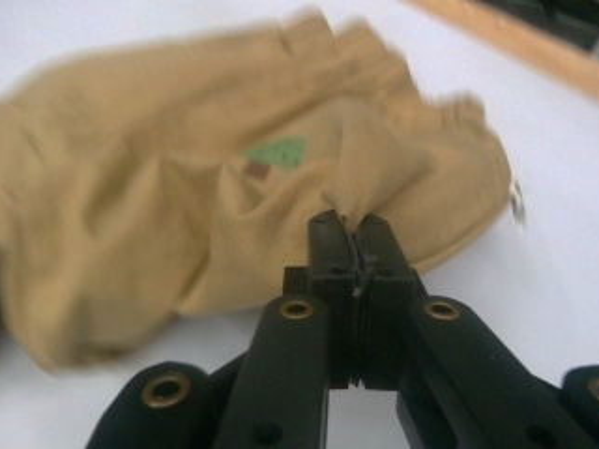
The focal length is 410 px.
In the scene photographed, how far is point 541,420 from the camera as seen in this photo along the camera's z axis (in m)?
0.049

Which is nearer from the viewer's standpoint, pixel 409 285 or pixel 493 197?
pixel 409 285

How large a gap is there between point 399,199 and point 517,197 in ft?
0.442

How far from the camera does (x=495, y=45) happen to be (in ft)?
1.325

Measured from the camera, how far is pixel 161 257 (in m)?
0.178

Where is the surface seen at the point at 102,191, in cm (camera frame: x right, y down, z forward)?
(-9.1, -1.5, 18.7)

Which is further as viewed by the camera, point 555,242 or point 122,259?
point 555,242

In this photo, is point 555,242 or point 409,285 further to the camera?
point 555,242

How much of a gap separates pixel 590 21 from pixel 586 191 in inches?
62.62

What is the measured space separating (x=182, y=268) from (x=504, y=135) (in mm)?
243

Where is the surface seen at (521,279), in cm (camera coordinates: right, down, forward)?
(12.1, 3.0, 21.9)

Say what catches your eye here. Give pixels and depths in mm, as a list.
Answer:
- cloth [96, 216]: 181 mm

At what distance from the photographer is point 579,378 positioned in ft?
0.192

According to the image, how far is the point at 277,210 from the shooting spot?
15.9cm

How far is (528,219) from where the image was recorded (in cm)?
24.5

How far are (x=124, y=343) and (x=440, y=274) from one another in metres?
0.161

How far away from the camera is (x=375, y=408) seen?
177 millimetres

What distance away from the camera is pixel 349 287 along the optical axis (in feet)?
0.262
